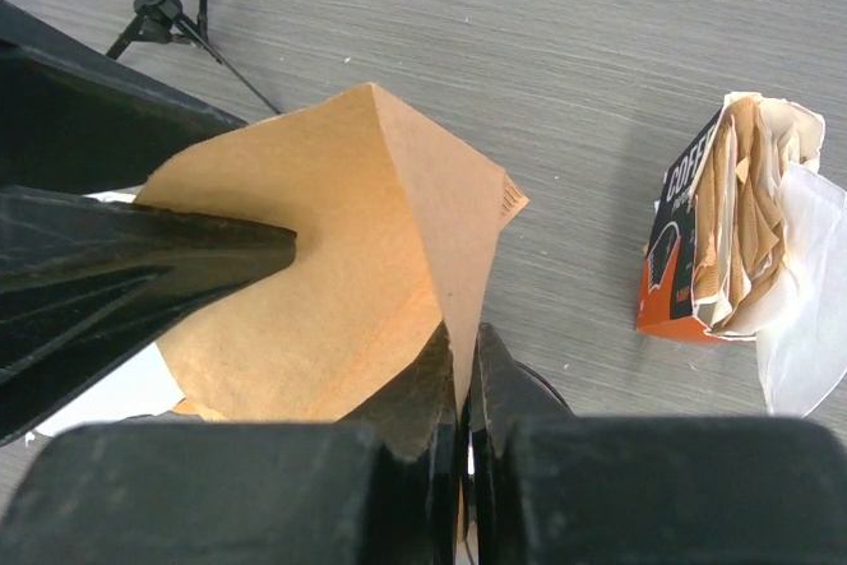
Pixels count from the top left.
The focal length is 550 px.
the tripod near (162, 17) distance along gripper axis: 0.361 m.
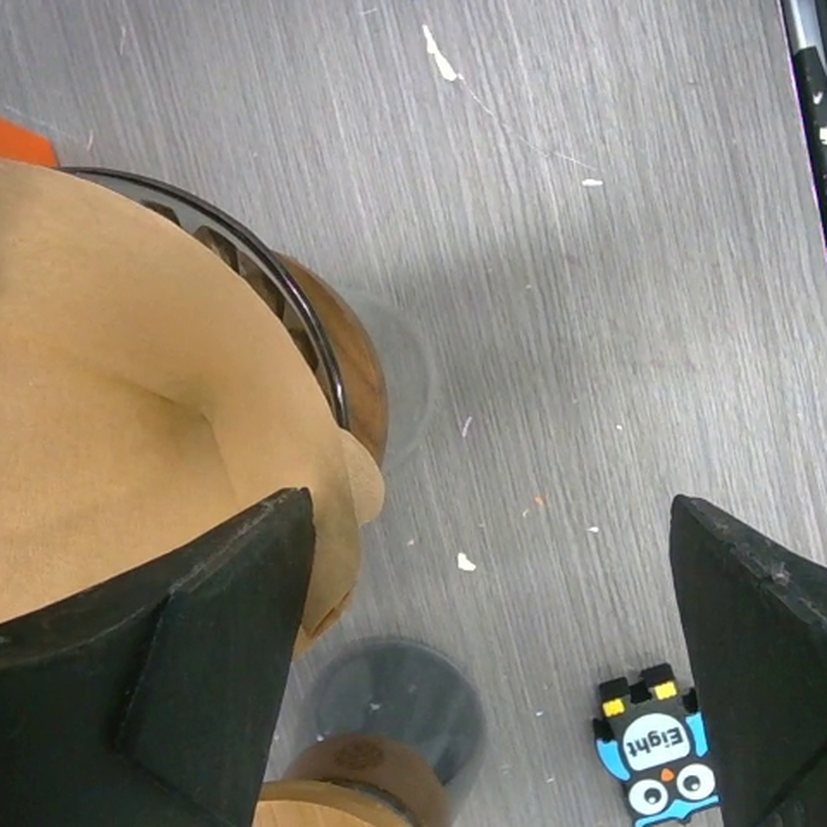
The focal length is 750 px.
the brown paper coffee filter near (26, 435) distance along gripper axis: 0.009 m.
